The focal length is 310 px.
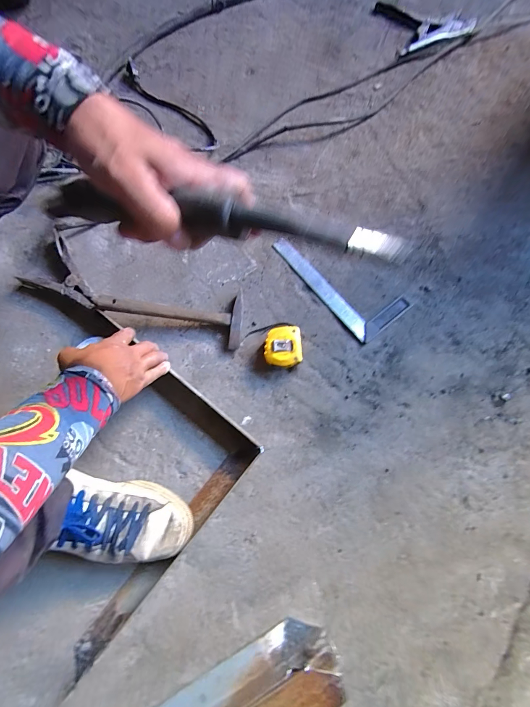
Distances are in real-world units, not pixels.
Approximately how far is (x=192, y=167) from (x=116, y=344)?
10.59 inches

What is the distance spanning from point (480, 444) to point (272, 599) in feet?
1.291

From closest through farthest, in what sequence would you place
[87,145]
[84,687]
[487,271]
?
[87,145] < [84,687] < [487,271]

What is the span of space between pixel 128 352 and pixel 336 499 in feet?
1.230

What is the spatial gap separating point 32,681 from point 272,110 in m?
1.035

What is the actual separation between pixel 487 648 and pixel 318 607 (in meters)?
0.238

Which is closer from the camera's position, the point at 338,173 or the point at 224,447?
the point at 224,447

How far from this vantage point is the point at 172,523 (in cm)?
43.2

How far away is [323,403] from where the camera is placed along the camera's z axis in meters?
0.506

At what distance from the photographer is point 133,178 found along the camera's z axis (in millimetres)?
201

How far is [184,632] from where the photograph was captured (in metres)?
0.436

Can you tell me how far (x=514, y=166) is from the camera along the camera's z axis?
61.7 centimetres

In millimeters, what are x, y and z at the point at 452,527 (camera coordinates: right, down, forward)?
(280, 261, 464)

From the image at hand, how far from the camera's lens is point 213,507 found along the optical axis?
1.534 feet

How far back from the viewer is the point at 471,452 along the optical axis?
48.9 centimetres

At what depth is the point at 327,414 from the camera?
502 millimetres

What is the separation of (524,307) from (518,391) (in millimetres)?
153

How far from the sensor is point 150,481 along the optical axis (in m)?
0.476

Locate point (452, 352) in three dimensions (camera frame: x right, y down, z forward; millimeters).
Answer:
(318, -2, 526)

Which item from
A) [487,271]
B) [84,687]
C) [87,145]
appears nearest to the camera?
[87,145]

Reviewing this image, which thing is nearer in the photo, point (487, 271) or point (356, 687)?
point (356, 687)

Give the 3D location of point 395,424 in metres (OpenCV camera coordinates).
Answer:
(0.210, 0.114, 0.499)

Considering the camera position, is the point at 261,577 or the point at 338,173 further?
the point at 338,173
